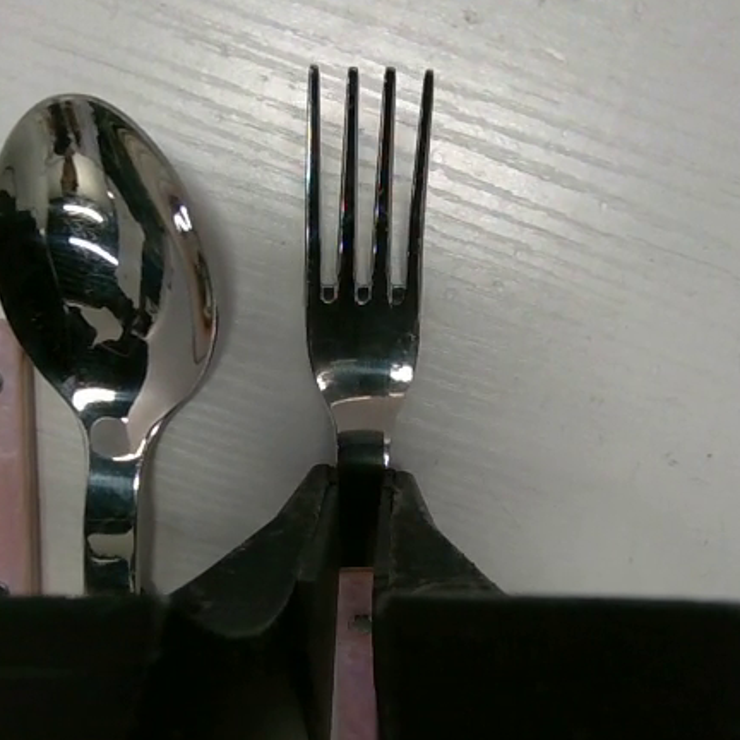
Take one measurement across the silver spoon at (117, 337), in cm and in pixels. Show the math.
Physical span ≈ 3.5 cm
Edge pixels: (33, 362), (215, 309)
Span in the image = √((215 − 33)² + (362 − 309)²) = 190 px
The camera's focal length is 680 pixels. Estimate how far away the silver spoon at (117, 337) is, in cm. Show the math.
Distance from the camera = focal length × physical span ÷ span in the image = 680 × 3.5 ÷ 190 = 12.5 cm
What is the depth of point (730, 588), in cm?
16.4
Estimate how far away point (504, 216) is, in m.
0.138
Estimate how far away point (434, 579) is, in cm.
8.4
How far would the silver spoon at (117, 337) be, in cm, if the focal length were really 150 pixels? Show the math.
Distance from the camera = focal length × physical span ÷ span in the image = 150 × 3.5 ÷ 190 = 2.8 cm
